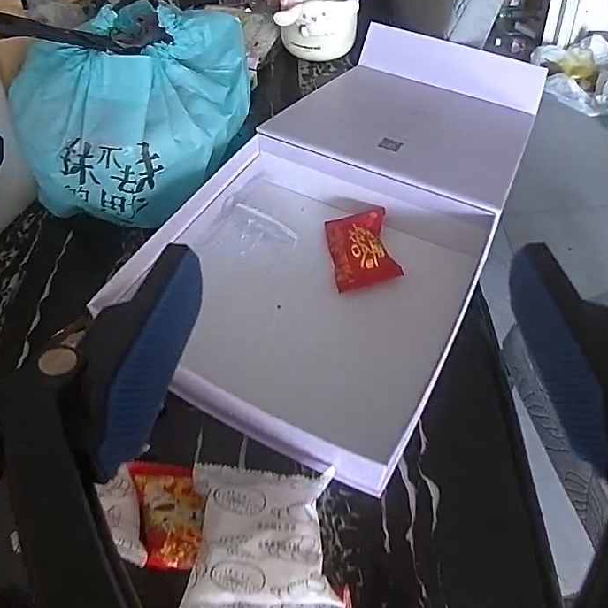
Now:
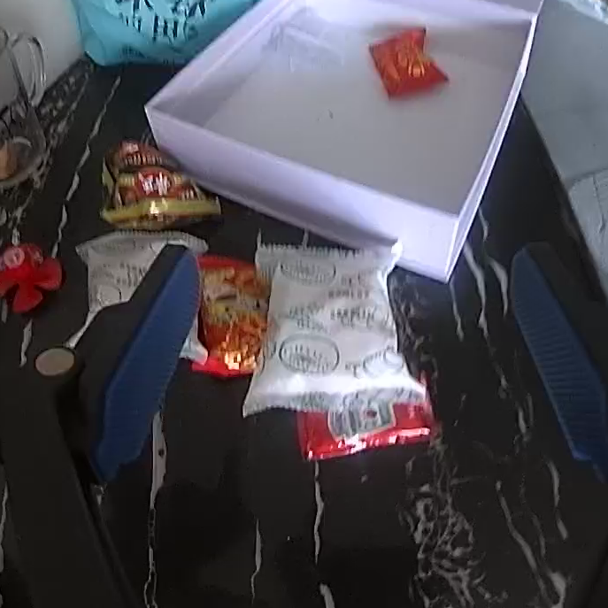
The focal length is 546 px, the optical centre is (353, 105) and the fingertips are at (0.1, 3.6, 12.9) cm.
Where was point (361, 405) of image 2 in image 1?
out of view
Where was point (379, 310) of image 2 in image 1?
[304, 540]
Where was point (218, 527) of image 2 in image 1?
out of view
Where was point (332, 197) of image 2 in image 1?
[268, 422]
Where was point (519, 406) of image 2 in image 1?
out of view
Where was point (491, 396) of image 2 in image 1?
[411, 607]
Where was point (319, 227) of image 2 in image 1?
[258, 435]
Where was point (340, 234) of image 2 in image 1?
[277, 445]
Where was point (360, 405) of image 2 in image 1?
out of view
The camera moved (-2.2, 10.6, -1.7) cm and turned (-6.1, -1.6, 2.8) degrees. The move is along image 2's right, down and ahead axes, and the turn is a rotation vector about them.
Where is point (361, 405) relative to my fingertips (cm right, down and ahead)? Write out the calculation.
Match in image 1: out of view, so can't triangulate
Depth ≈ 24.1 cm
Right of the camera ≈ 0.4 cm
Down from the camera ≈ 14.9 cm
Offset = (right, down, depth) − fingertips = (0.4, 14.9, 24.1) − (0.1, 3.6, 12.9) = (0.3, 11.3, 11.2) cm
If I closed now, would that point be between the fingertips? no
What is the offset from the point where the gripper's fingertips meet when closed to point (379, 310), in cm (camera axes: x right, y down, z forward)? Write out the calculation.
Match in image 1: (304, 540)
Lens distortion: too large to triangulate
Depth ≈ 26.4 cm
Right of the camera ≈ 1.3 cm
Down from the camera ≈ 10.4 cm
Offset = (right, down, depth) − fingertips = (1.3, 10.4, 26.4) − (0.1, 3.6, 12.9) = (1.2, 6.8, 13.5) cm
If I closed now, would that point be between the fingertips? no
